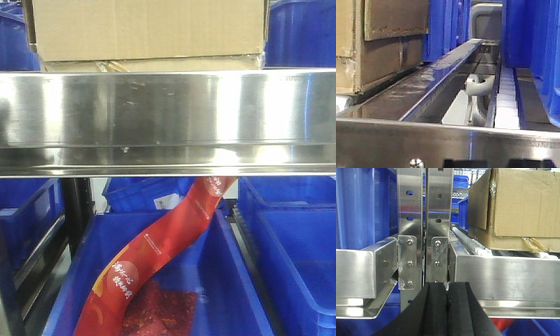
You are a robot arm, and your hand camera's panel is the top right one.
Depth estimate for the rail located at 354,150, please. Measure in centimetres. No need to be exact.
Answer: around 27 cm
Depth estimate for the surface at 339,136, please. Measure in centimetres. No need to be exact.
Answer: around 27 cm
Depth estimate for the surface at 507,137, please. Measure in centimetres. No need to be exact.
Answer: around 27 cm
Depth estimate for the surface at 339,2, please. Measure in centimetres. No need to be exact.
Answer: around 40 cm
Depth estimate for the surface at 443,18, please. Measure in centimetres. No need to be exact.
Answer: around 73 cm
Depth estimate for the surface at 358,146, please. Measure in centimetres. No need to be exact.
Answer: around 27 cm
